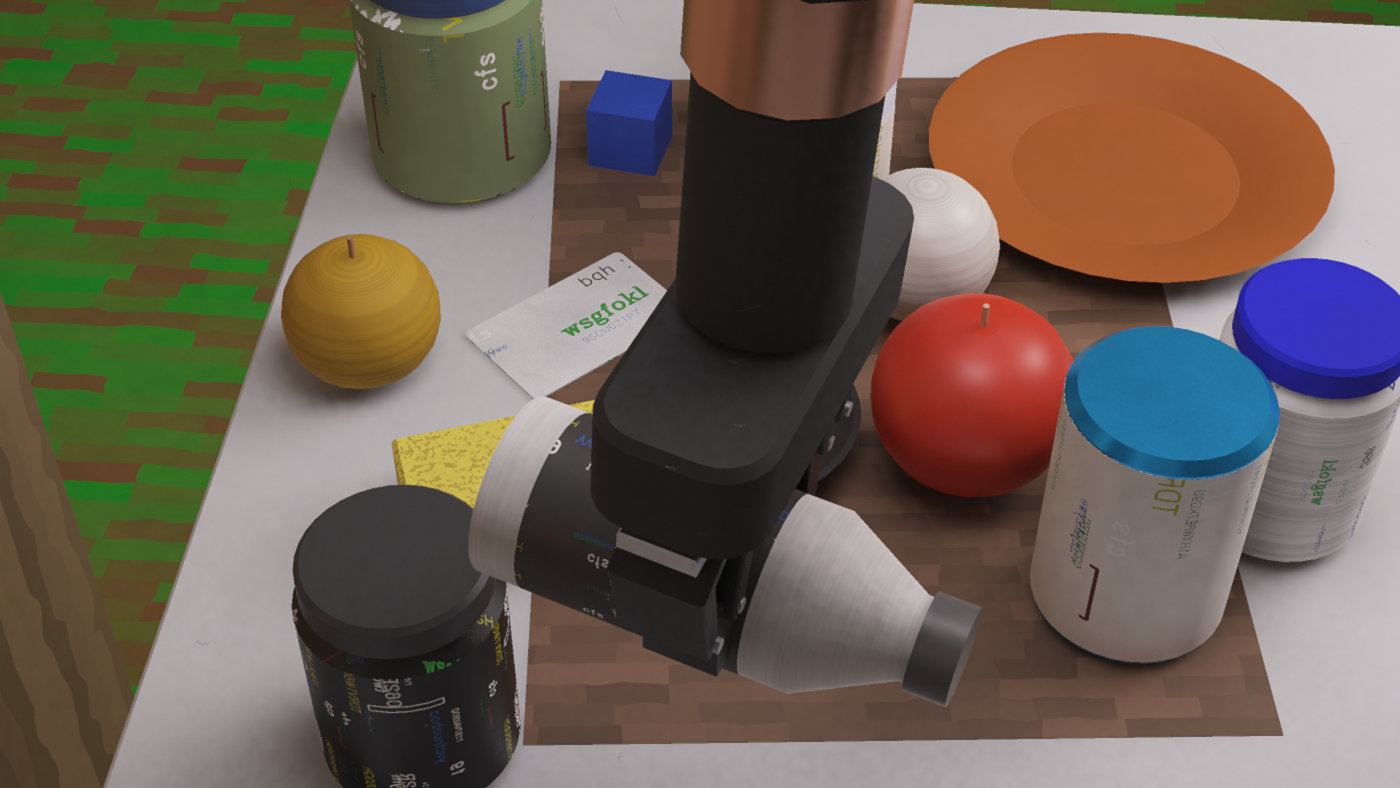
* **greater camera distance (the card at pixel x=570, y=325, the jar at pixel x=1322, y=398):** card
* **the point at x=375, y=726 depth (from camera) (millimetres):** 658
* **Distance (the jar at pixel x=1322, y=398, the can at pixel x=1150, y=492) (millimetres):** 88
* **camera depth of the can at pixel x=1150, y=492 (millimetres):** 677
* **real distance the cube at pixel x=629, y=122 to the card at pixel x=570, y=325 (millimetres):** 114
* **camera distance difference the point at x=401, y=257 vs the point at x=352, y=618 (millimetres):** 193
